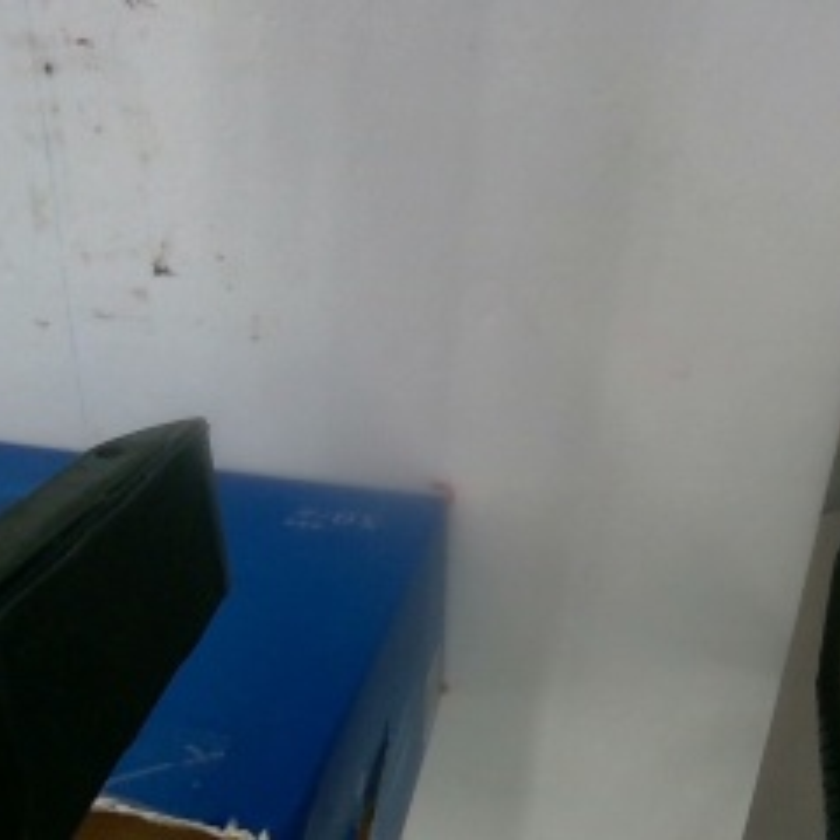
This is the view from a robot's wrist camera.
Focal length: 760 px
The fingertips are 16.6 cm off the table.
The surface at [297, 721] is 12.7 cm above the table.
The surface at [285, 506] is 2.4 cm above the table.
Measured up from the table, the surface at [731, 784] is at 0.0 cm.
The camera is 27.1 cm above the table.
